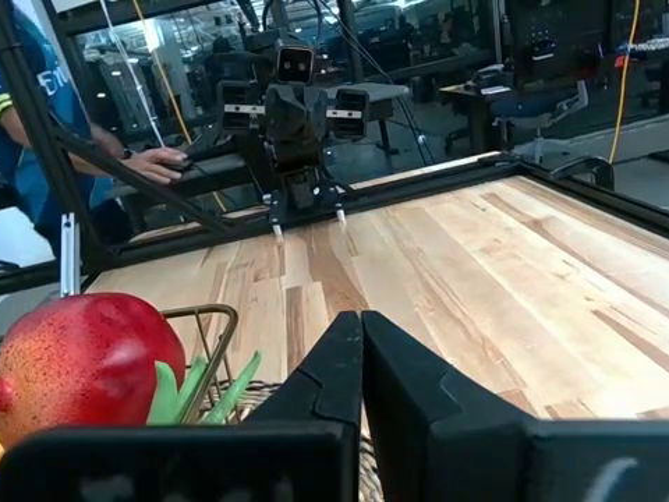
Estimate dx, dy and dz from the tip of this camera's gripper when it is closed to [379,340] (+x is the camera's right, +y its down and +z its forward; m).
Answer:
(0.001, -0.001, -0.023)

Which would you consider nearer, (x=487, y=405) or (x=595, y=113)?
(x=487, y=405)

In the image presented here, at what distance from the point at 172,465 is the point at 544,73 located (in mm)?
2580

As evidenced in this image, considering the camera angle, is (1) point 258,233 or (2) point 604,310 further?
(1) point 258,233

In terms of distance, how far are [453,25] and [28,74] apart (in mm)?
3548

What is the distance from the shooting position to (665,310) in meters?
0.376

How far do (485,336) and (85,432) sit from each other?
0.391 metres

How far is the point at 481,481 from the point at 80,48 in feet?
13.527

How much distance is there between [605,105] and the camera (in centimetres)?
362.5

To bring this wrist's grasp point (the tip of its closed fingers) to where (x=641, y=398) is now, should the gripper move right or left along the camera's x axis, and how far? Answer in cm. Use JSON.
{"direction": "right", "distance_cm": 19.3}

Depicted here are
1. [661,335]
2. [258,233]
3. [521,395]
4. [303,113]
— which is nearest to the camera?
[521,395]

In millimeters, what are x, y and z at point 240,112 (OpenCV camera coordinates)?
(-119, -175, 568)

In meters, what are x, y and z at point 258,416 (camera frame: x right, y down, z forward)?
(-0.010, 0.022, 0.060)

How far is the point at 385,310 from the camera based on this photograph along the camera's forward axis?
46.2 centimetres

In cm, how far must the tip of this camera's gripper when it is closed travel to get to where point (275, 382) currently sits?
30.0

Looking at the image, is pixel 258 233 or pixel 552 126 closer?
pixel 258 233

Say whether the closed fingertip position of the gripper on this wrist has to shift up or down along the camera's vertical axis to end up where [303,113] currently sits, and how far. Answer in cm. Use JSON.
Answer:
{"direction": "up", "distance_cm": 18.3}

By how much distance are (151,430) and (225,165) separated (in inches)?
44.38

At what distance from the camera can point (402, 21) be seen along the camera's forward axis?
11.459 feet

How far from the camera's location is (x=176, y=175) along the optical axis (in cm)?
105.2

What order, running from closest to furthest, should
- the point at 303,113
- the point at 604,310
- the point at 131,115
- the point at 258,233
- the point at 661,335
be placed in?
1. the point at 661,335
2. the point at 604,310
3. the point at 303,113
4. the point at 258,233
5. the point at 131,115

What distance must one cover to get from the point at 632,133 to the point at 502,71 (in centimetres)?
196.8

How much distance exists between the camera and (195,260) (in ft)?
2.321

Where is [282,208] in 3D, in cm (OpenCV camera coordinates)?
(-8.9, -7.2, 76.7)

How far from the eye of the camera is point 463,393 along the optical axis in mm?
66

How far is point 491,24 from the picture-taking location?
140.29 inches

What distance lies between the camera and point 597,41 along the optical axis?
220.3 cm
